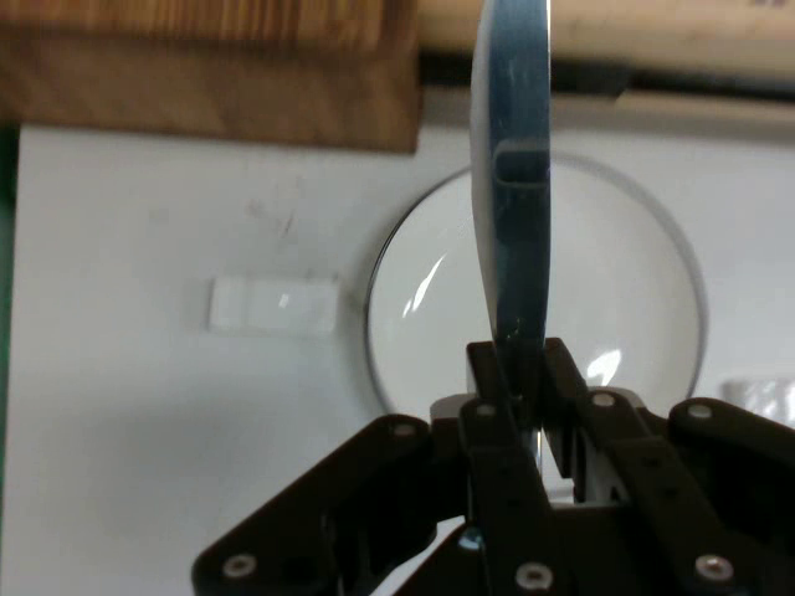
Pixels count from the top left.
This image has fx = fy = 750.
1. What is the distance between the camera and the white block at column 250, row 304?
43.4 cm, roughly.
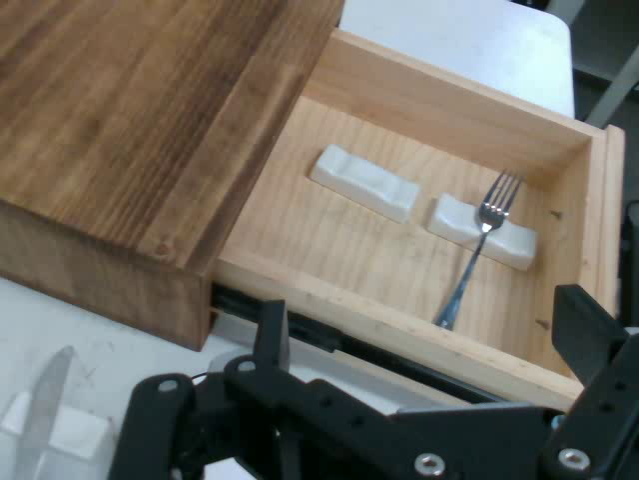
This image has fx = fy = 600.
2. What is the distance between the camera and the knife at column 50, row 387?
47.0 cm, roughly.
